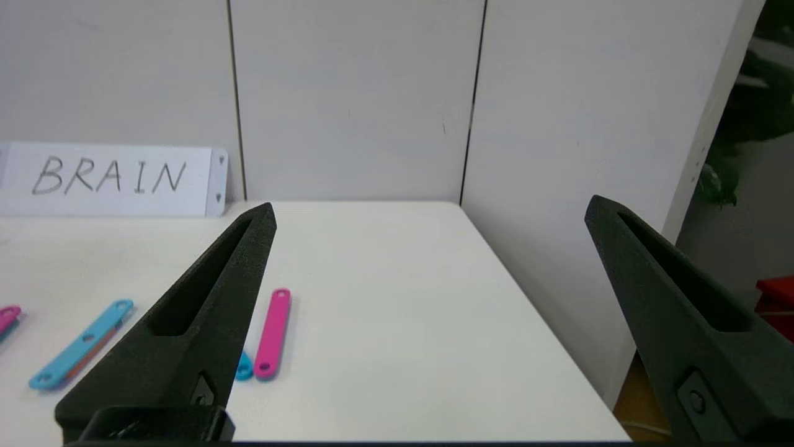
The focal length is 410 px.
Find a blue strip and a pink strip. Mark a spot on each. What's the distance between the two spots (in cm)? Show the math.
Blue strip: pixel (51, 376), depth ≈ 32.7 cm
Pink strip: pixel (271, 343), depth ≈ 37.7 cm
Offset in the image plane ≈ 16.5 cm
Depth offset = 37.7 - 32.7 = 5.0 cm
Distance = √(offset in the image plane² + depth offset²) = √(16.5² + 5.0²) = 17.2 cm
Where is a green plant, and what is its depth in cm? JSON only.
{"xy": [757, 120], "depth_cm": 66.6}
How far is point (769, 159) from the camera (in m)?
0.822
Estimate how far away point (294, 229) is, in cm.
62.8
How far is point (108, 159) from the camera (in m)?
0.650
